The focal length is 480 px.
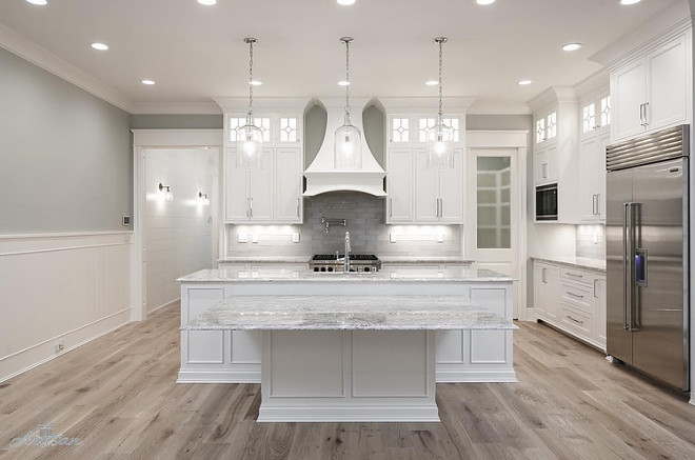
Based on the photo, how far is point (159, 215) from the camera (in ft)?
22.9

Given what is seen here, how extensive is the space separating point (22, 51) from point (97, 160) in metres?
1.49

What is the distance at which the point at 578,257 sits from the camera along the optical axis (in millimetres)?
5965

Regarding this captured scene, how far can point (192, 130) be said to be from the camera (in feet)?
20.5

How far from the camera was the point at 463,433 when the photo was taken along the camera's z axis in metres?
2.89

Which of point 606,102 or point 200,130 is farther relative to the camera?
point 200,130

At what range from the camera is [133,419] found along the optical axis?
10.2ft

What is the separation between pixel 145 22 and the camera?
3.73m

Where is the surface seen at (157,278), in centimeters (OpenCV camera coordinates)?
(-276, 70, 696)

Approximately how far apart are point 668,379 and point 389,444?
2251 mm

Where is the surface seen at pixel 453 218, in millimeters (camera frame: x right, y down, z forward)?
(1322, -145, 5996)

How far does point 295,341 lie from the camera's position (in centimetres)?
307

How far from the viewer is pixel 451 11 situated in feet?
11.6

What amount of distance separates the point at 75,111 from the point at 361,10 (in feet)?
10.6

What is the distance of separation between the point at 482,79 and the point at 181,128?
12.5ft

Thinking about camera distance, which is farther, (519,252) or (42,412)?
(519,252)

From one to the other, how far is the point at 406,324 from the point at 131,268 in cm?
479

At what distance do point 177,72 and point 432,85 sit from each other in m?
2.76

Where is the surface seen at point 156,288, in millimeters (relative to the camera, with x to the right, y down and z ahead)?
(-2760, 852, 6934)

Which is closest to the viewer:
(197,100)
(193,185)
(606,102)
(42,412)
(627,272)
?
(42,412)

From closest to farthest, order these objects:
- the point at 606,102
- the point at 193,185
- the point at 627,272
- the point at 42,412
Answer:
the point at 42,412
the point at 627,272
the point at 606,102
the point at 193,185

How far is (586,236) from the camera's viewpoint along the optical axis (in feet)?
19.3
